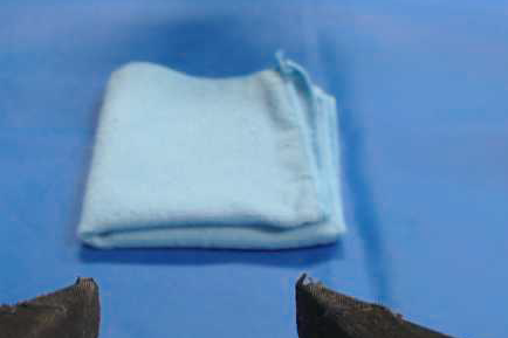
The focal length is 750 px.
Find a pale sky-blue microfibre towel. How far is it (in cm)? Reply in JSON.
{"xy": [206, 163], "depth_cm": 44.4}
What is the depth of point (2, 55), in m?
0.557
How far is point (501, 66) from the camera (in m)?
0.536
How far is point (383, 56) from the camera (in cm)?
54.7
